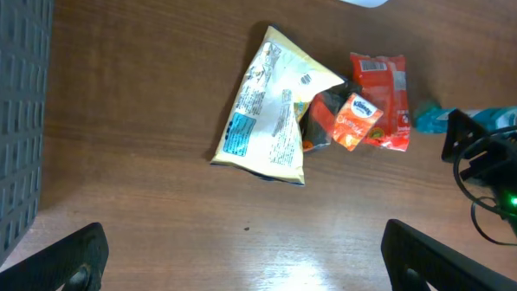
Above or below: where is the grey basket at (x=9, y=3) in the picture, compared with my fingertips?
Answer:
above
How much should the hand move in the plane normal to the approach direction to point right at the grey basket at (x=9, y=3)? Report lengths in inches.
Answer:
7.4 in left; 2.7 in up
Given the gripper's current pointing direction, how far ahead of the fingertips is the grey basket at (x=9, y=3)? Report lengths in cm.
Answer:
~17.4 cm
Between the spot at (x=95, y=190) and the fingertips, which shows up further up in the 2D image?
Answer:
the spot at (x=95, y=190)
